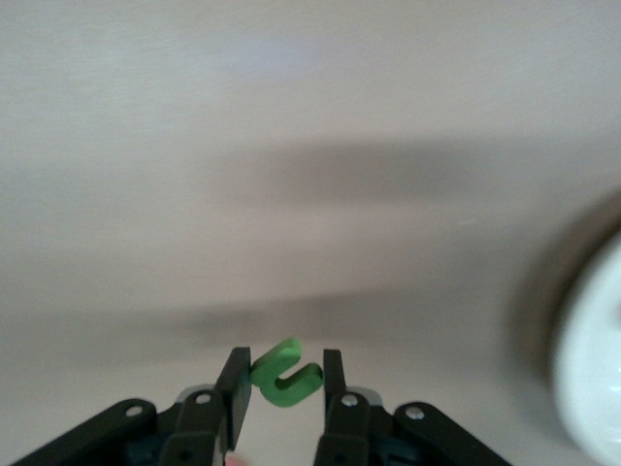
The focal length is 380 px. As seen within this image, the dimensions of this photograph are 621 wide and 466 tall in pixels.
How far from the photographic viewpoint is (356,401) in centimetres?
11.5

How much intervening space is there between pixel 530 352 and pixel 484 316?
0.135 ft

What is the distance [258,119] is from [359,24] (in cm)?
6.5

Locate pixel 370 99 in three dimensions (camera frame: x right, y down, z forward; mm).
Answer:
(28, -67, 186)

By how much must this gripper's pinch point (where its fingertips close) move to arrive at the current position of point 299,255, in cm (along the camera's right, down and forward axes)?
(0.3, -4.8, 4.3)

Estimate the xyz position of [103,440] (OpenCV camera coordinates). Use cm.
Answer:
(-5.5, 5.4, 9.8)

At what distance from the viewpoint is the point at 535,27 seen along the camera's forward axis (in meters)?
0.179

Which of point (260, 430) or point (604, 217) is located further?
point (260, 430)

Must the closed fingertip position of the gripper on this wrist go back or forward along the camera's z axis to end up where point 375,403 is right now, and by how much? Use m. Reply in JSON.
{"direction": "back", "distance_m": 0.044}

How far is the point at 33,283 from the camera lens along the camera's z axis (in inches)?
8.09

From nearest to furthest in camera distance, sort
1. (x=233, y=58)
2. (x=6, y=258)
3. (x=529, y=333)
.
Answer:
(x=233, y=58)
(x=6, y=258)
(x=529, y=333)

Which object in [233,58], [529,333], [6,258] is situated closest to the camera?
[233,58]

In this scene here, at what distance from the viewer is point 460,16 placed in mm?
177

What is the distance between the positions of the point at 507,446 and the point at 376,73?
0.831 feet

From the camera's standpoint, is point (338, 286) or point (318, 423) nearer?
point (338, 286)

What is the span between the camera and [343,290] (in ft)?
0.702

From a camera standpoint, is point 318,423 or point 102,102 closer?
point 102,102

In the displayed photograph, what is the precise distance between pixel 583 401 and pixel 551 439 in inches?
1.87

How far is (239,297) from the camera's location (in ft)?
0.696

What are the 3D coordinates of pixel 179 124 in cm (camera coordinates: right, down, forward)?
(-6.6, -5.4, 18.5)

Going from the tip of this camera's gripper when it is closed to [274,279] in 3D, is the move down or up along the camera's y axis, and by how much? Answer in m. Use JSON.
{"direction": "up", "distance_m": 0.035}

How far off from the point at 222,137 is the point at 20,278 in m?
0.137

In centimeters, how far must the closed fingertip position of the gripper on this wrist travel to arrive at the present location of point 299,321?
5.5

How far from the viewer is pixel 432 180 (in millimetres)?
198

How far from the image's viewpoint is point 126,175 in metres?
0.191

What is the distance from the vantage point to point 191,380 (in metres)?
0.226

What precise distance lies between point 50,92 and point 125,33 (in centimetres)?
4.7
